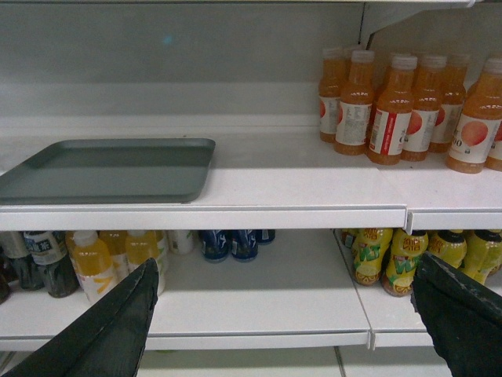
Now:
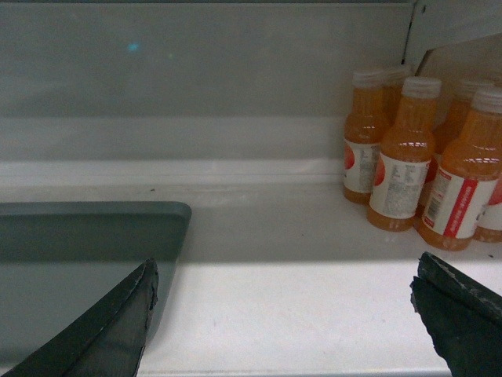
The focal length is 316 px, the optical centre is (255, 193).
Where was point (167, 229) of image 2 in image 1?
[199, 153]
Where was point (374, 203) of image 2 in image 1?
[337, 136]
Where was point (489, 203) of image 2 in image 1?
[409, 132]
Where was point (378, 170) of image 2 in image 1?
[339, 114]
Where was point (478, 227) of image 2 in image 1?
[403, 150]
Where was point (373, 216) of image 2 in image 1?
[338, 147]
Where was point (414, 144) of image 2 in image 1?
[360, 93]
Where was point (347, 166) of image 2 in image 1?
[321, 116]
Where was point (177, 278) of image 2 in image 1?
[209, 174]
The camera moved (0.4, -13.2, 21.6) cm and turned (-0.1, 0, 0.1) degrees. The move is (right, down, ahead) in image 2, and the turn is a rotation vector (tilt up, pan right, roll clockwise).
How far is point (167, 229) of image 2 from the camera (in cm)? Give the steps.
In image 1: (199, 153)
Lens distortion: small
With the camera's turn undone = (199, 153) rotated by (0.1, 0, -0.1) degrees = (199, 153)
Parallax in y = 153 - 229 = -76 px
Pixels from centre = 153 - 193 = -40 px
Depth = (focal length * move down - pixels from centre * move ahead) / parallax = (316 * (-13.2) - (-40) * 21.6) / (-76) = (-4171.2 - (-864)) / (-76) = -3307.2 / (-76) = 43.5 cm
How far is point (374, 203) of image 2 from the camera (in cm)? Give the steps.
In image 1: (337, 136)
Lens distortion: small
With the camera's turn undone = (337, 136) rotated by (0.1, 0, -0.1) degrees = (337, 135)
Parallax in y = 135 - 203 = -68 px
Pixels from centre = 135 - 193 = -58 px
Depth = (focal length * move down - pixels from centre * move ahead) / parallax = (316 * (-13.2) - (-58) * 21.6) / (-68) = (-4171.2 - (-1252.8)) / (-68) = -2918.4 / (-68) = 42.9 cm
